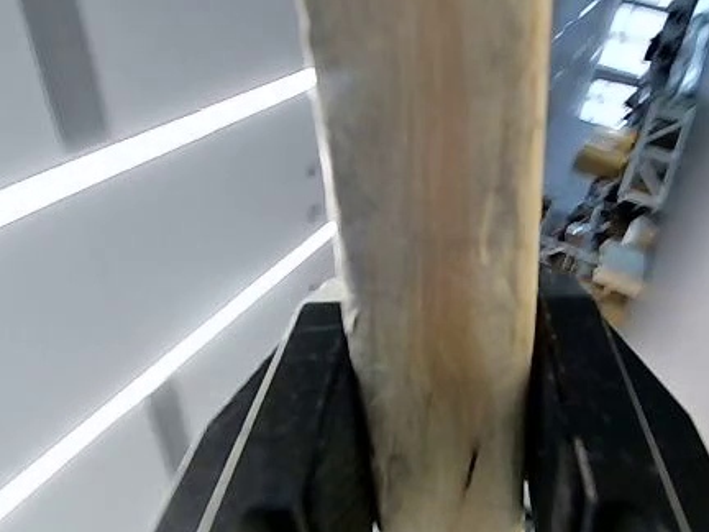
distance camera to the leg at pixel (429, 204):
6 cm
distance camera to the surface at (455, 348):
6 cm
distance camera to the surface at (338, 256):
7 cm
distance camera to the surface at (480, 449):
7 cm
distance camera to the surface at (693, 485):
5 cm
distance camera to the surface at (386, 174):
6 cm
